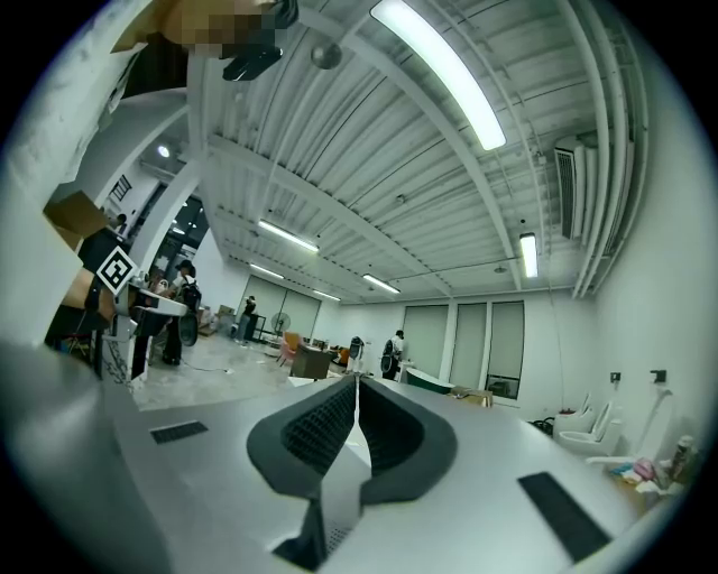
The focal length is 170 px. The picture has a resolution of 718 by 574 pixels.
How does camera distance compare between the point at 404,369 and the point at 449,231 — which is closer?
the point at 449,231

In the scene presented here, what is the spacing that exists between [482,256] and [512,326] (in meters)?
1.91

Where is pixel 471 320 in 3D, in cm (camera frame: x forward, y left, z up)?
(383.3, -295.5, -73.4)

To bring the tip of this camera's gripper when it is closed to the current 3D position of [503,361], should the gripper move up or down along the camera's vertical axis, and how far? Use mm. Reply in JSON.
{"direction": "down", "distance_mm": 1492}

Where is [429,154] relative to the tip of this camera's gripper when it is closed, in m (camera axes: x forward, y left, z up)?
(1.238, -0.732, 1.430)

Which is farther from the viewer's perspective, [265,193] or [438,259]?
[438,259]

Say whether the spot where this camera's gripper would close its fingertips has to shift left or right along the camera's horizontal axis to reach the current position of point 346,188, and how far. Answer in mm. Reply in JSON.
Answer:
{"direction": "left", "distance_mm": 134}

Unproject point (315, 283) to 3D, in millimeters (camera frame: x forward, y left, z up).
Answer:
(6112, 1499, 310)

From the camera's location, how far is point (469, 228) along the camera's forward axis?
83.20 inches

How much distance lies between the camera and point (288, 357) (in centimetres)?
416.3

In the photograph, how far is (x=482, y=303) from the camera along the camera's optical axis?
3720 mm

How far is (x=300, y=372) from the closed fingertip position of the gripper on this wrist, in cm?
348.0

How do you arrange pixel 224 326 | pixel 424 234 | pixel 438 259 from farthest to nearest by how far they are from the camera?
pixel 224 326, pixel 438 259, pixel 424 234

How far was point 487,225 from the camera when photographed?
1945mm

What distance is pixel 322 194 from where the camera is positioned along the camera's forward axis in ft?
7.13

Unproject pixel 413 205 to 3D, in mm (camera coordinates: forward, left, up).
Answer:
(2061, -760, 1150)

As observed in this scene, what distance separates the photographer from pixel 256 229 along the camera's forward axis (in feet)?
11.19

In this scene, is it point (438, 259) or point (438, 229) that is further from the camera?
point (438, 259)

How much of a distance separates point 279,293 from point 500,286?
23.084 ft

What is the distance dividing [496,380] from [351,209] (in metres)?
4.52

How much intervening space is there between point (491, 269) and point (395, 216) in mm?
2270

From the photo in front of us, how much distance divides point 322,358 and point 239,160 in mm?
3421

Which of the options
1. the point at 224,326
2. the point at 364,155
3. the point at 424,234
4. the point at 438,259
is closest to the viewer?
the point at 364,155

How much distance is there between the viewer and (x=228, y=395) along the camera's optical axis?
166.4cm

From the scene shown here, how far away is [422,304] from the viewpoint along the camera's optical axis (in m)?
5.14

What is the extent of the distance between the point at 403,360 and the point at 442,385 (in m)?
1.89

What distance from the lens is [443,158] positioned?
1338mm
